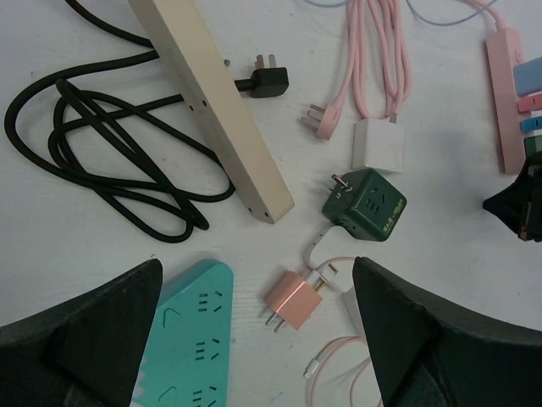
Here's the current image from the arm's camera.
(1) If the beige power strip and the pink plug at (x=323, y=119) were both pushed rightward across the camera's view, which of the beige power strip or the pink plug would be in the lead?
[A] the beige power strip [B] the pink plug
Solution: [B]
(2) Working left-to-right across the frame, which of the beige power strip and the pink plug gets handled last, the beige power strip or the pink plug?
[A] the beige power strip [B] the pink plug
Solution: [B]
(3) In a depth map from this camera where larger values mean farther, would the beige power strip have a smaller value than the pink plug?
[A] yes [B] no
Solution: [A]
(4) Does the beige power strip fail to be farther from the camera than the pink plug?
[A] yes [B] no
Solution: [A]
